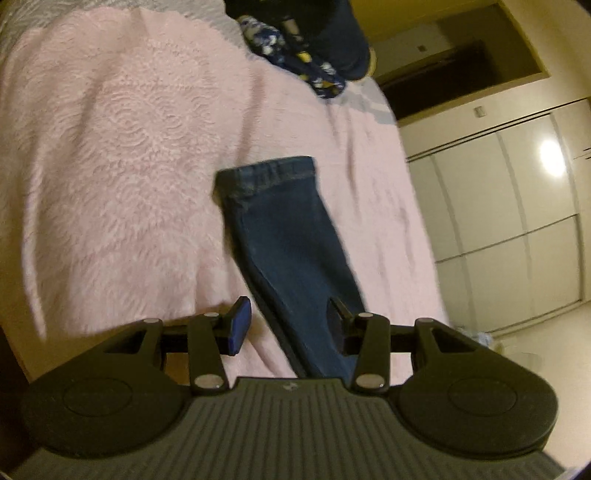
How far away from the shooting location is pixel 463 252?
6.020 ft

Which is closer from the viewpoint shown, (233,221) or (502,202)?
(233,221)

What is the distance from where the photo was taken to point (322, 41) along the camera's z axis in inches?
12.30

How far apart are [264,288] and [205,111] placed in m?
0.126

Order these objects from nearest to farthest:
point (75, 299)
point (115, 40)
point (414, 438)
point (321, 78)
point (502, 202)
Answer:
point (414, 438) → point (75, 299) → point (115, 40) → point (321, 78) → point (502, 202)

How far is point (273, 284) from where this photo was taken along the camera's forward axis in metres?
0.175

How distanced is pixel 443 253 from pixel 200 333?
218.6 cm

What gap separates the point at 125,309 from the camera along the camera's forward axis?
99 mm

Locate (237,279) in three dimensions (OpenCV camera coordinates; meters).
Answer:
(-0.032, 0.026, 0.162)

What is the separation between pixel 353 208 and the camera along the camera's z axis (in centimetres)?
41.1

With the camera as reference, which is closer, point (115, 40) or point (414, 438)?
point (414, 438)

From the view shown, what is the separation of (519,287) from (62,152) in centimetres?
256.5

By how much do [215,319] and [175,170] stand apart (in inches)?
3.17

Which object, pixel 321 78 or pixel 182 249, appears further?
pixel 321 78

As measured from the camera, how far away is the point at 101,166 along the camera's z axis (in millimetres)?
95

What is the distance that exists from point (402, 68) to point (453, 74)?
1.824 feet

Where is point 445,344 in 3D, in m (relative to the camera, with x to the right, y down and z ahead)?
(0.051, 0.036, 0.077)

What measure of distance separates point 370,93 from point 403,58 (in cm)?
197.9

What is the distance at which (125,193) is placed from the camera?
105mm

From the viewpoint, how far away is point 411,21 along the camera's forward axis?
130.1 cm

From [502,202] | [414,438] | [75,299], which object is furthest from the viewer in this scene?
[502,202]

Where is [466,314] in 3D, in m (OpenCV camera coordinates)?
(1.460, 0.649, 1.915)

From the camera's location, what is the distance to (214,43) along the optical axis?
19.5 cm
